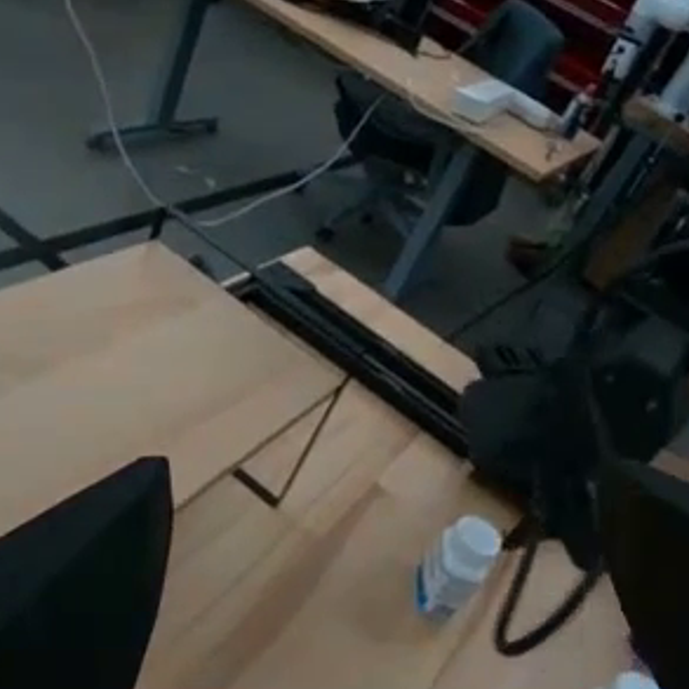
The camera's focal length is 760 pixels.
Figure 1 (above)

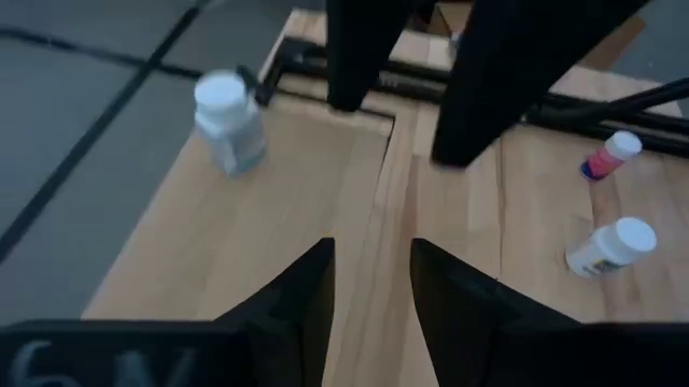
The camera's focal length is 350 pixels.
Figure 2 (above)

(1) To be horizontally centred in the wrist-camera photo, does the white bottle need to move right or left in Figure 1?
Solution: left
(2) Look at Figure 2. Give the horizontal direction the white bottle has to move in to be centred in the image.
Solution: left
